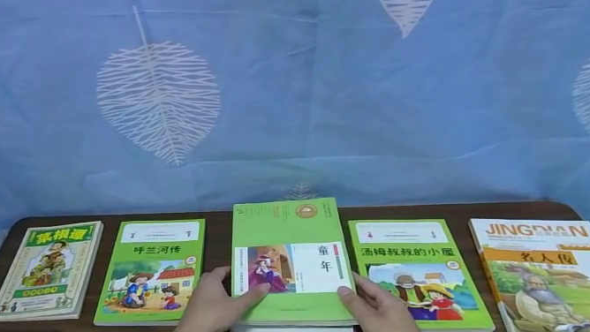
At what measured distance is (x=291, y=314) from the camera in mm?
545

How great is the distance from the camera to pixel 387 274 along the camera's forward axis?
0.652 metres

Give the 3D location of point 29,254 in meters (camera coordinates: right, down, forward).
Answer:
(-0.453, 0.165, 0.641)

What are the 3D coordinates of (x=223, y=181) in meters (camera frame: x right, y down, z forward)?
(-0.123, 0.029, 0.714)

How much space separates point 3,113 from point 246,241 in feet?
1.271

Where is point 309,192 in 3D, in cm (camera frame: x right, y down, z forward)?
(2.3, 5.1, 74.4)

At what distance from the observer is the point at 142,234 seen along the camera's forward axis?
689 millimetres

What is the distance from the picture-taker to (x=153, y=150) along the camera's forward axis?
0.620 m

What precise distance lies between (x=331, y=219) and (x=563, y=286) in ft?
1.077

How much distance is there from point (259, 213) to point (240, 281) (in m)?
0.146

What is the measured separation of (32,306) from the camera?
1.821 feet

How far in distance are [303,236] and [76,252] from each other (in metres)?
0.381

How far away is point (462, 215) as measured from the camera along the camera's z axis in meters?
0.866

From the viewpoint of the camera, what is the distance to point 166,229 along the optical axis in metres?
0.701

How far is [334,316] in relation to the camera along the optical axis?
546mm

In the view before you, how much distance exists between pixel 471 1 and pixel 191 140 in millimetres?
382

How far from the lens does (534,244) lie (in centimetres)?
71.5
